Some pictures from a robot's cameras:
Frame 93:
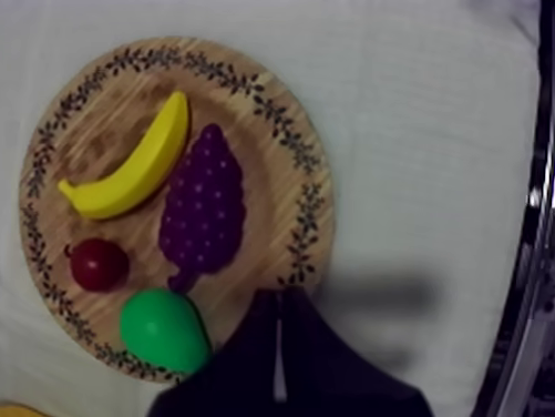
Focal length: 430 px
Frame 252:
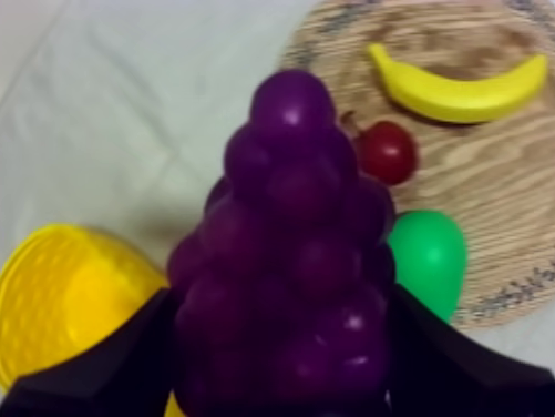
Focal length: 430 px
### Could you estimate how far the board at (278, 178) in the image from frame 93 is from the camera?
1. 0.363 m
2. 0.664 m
1

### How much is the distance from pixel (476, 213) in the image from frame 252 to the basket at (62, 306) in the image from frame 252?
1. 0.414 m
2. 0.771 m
1

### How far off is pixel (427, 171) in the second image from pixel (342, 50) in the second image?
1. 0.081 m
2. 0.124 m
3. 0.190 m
2

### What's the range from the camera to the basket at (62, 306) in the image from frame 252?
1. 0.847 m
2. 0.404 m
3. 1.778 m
2

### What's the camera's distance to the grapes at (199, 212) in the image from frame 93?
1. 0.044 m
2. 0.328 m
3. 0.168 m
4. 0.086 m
2

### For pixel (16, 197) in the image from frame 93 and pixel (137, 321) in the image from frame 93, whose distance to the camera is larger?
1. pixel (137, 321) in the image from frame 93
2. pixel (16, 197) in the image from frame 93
2

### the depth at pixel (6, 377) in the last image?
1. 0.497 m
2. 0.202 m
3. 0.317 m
3

